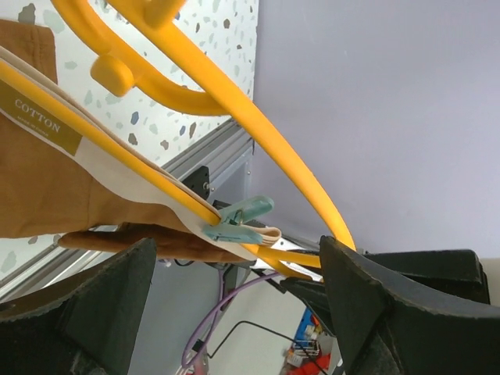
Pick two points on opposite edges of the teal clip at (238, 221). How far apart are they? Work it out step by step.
True size ≈ 2.2 cm
Endpoints: (238, 203), (238, 242)
Size in pixels = 242 − 203 = 39 px
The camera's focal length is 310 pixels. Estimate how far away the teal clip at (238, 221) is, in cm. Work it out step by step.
Distance = focal length × true size ÷ size in pixels = 310 × 2.2 ÷ 39 = 17.5 cm
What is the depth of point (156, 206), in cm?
20.2
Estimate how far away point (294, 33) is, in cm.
54.8
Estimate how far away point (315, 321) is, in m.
2.546
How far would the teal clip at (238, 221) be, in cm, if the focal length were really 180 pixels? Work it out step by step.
Distance = focal length × true size ÷ size in pixels = 180 × 2.2 ÷ 39 = 10.2 cm
